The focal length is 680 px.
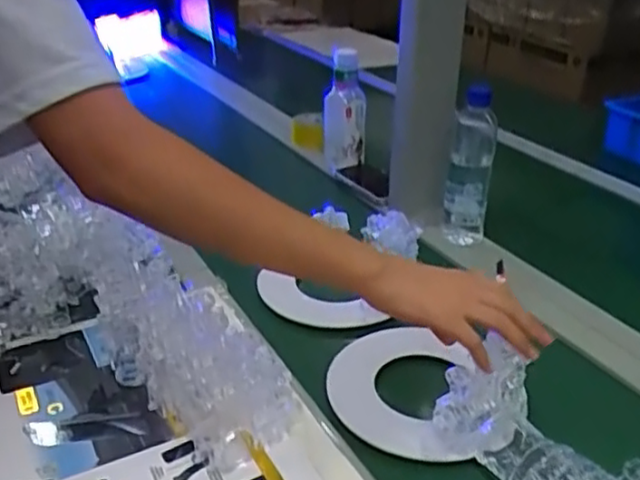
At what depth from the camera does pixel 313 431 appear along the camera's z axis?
647 millimetres

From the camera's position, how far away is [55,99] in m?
0.449

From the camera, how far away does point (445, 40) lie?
2.779 ft

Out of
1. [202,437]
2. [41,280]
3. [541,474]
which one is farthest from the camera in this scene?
[41,280]

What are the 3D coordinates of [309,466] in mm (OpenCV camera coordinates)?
(-9, 202, 607)

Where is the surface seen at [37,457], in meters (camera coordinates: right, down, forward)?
(-0.253, 0.195, 0.610)

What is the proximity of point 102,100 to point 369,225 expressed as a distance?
0.471m

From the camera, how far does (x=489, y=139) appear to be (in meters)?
0.891

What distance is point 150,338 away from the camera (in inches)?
25.45

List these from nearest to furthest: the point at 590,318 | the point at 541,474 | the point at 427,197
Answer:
the point at 541,474, the point at 590,318, the point at 427,197

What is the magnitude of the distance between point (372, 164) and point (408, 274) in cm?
68.6

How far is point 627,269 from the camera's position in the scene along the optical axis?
3.901 ft

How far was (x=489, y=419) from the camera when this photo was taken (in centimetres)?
60.0

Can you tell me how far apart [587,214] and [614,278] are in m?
0.153

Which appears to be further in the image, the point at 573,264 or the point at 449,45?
the point at 573,264

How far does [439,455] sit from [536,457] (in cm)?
9.5

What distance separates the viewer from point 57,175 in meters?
1.002

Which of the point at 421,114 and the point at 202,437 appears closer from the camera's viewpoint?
the point at 202,437

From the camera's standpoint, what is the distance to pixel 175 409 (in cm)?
63.2

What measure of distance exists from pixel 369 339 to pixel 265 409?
7.84 inches

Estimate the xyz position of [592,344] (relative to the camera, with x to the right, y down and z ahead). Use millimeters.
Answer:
(333, 128, 833)

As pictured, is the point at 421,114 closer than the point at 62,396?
No

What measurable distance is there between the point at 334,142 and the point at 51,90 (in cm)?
73.9
